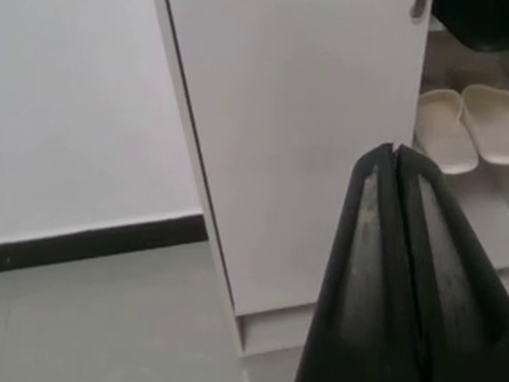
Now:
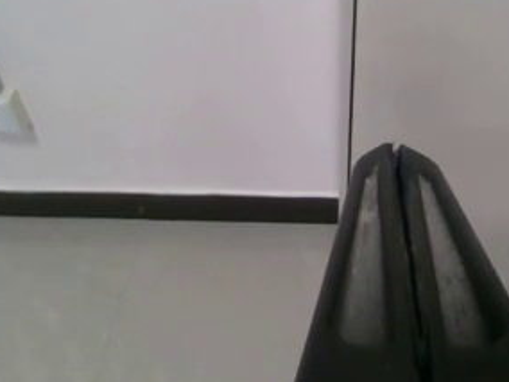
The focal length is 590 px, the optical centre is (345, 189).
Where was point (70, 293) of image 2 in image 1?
out of view
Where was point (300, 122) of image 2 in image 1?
[160, 142]
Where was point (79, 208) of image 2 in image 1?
out of view
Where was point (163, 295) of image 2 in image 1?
[45, 347]
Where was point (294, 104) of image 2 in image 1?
[150, 125]
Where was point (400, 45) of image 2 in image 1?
[226, 54]
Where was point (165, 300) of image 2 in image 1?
[48, 352]
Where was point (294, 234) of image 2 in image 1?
[178, 256]
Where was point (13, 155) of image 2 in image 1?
out of view
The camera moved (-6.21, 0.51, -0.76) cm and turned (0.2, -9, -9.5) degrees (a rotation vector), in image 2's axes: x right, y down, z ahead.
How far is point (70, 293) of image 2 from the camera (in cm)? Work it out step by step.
Match in image 1: out of view, so can't triangulate
Depth ≈ 121.1 cm
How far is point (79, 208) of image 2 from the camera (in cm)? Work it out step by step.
Match in image 1: out of view, so can't triangulate
Depth ≈ 131.5 cm
